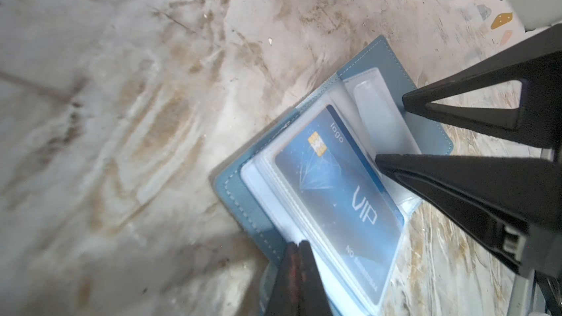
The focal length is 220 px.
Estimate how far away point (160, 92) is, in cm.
8.8
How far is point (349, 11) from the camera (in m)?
0.186
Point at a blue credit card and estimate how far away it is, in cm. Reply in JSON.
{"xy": [324, 166], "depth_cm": 11.0}
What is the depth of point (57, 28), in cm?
7.5
